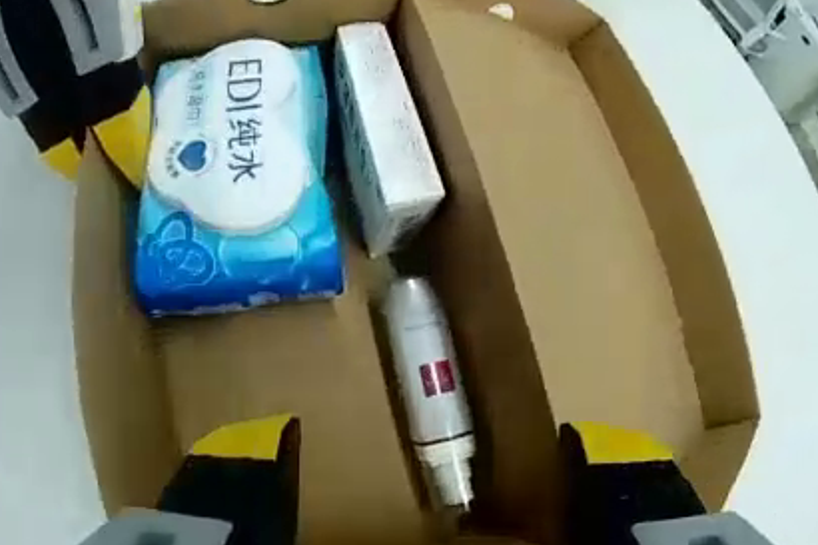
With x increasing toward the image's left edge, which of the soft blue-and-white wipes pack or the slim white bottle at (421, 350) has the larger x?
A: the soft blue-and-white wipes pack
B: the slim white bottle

A: the soft blue-and-white wipes pack

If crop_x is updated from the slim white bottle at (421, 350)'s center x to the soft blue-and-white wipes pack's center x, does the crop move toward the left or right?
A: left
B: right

A: left

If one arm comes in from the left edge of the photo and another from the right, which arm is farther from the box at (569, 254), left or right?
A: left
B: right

A: left

